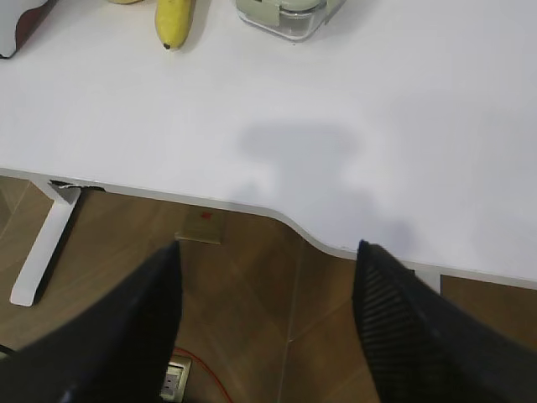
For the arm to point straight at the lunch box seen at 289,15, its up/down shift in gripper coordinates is 59 mm up.
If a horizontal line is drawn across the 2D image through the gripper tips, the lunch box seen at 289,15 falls above it.
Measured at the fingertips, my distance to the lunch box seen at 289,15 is 298 mm.
